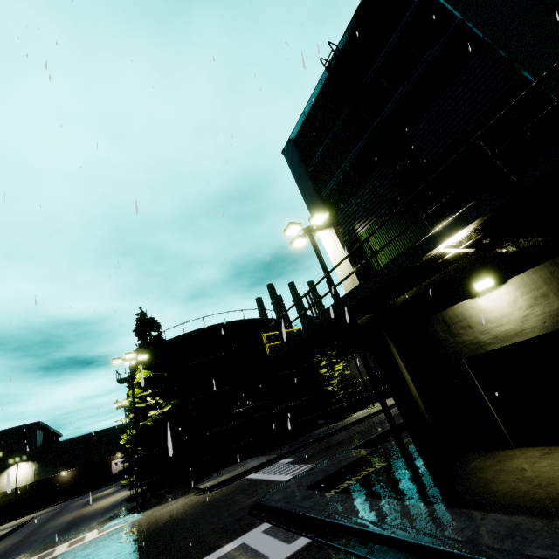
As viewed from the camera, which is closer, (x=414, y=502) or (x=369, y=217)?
(x=414, y=502)

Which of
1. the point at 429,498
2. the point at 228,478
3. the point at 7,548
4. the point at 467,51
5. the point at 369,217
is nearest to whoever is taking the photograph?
the point at 429,498

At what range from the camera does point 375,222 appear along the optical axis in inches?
420

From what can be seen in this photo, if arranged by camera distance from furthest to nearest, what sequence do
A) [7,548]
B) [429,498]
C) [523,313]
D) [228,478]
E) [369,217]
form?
[7,548] → [228,478] → [369,217] → [523,313] → [429,498]

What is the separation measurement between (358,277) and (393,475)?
6651 mm

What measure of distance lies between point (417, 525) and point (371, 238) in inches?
330

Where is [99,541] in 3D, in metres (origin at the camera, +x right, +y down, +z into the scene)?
(-9.12, 13.26, 14.12)

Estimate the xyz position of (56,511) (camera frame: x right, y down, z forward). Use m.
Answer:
(-32.81, 34.09, 41.09)

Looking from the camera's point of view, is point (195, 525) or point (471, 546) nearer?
point (471, 546)

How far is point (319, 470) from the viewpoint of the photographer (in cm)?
1194

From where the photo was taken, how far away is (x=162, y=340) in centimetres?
2431

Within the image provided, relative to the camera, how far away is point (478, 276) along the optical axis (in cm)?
782

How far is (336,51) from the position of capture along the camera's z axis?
458 inches

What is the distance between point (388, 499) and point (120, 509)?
2384cm

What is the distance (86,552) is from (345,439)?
14.5m

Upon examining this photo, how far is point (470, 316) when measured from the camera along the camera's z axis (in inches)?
316

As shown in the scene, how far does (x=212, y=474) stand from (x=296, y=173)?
22324mm

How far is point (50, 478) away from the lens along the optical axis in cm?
5781

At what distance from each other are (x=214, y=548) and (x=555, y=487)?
883 cm

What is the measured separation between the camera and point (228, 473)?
63.0 feet

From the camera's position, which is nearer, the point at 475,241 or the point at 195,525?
the point at 475,241

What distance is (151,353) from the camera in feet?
79.7

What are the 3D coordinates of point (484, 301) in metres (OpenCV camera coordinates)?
(5.66, 0.62, 7.72)
